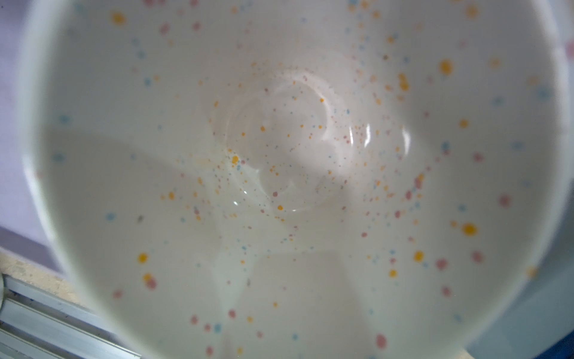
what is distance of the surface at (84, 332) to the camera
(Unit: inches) 6.4 inches
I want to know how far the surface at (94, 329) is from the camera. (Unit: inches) 6.4 inches
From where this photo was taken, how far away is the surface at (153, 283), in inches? 1.4 inches
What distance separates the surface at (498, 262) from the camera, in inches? 1.3 inches
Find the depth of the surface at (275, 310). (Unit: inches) 1.7 inches
